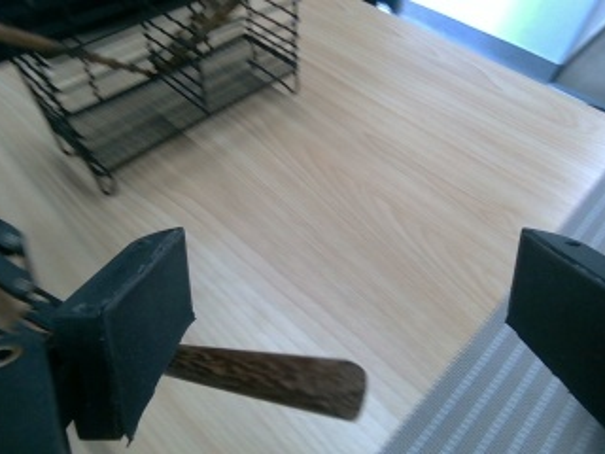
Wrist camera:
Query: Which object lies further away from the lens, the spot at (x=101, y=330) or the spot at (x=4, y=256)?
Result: spot at (x=4, y=256)
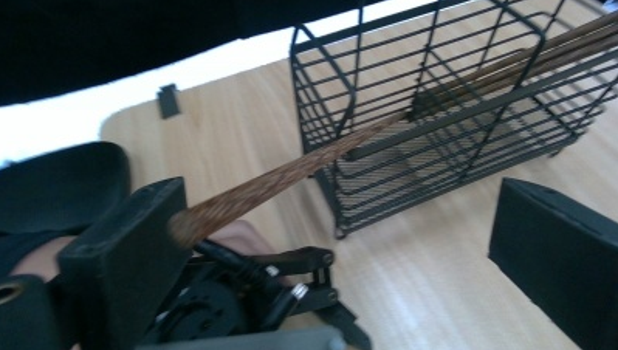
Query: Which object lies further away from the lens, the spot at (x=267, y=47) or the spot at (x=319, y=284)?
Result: spot at (x=267, y=47)
